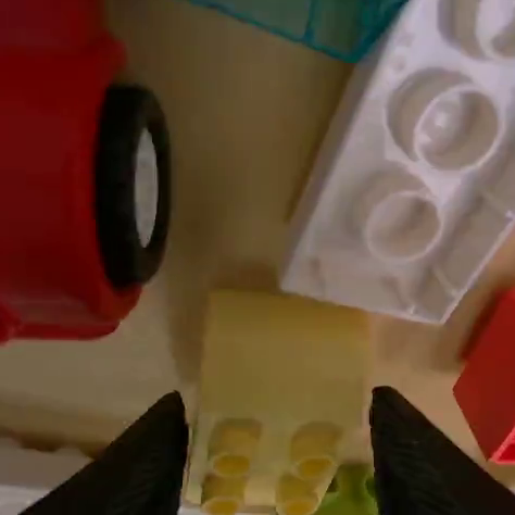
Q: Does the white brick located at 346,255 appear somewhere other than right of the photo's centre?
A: No.
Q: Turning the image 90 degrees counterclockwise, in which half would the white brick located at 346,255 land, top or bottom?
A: Top.
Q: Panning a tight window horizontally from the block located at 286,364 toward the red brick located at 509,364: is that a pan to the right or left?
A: Right.
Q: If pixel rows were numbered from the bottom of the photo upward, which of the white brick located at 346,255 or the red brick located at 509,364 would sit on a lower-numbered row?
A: The red brick.
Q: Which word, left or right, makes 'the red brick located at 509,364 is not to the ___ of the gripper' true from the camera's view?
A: Left.
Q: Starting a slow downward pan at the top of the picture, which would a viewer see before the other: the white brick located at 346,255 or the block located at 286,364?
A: The white brick.
